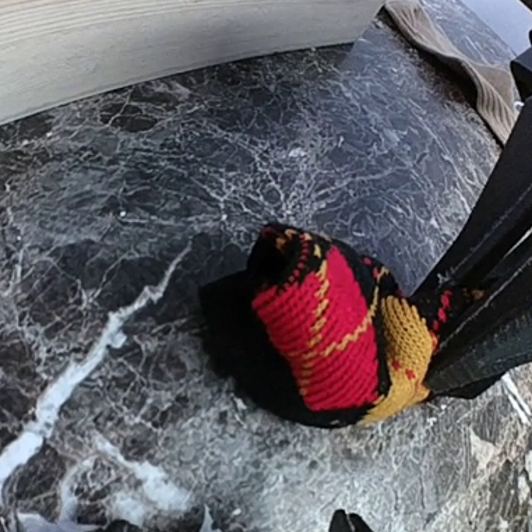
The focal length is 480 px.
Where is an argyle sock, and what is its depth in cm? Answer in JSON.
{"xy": [316, 334], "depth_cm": 9.5}
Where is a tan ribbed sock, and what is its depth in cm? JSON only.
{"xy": [493, 83], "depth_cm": 30.7}
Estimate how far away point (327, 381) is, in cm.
10.0
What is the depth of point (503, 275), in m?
0.102
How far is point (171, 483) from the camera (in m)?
0.108
